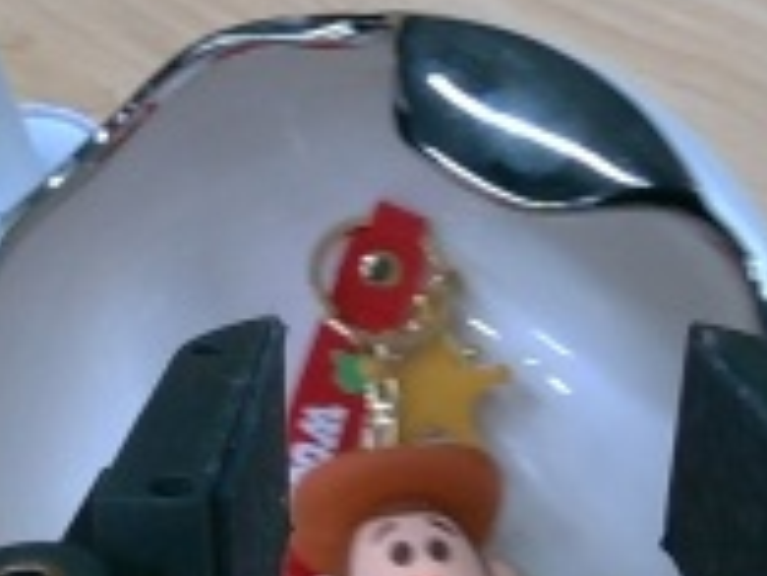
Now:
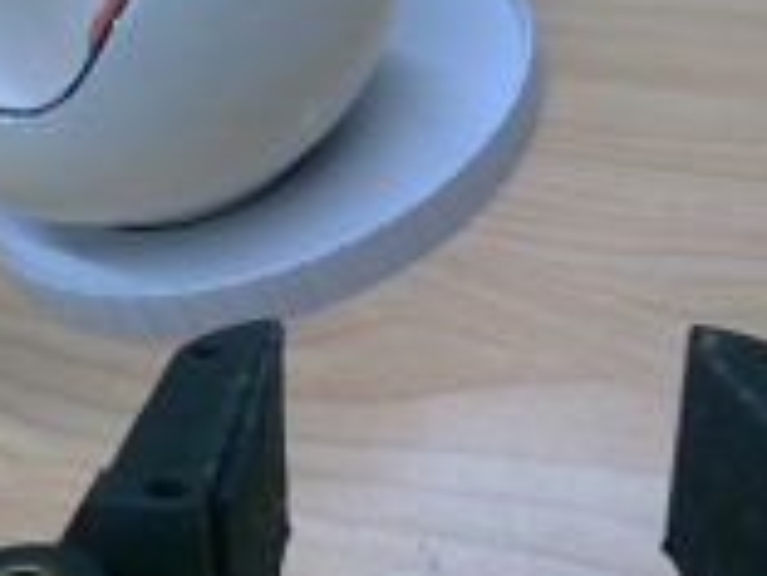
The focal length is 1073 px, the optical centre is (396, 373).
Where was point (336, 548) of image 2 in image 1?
out of view
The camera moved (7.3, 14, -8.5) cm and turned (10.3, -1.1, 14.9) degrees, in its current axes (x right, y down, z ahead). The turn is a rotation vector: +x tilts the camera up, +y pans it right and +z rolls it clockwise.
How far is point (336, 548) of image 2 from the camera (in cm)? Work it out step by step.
Same point in image 1: out of view, so can't triangulate
Estimated depth ≈ 21.5 cm
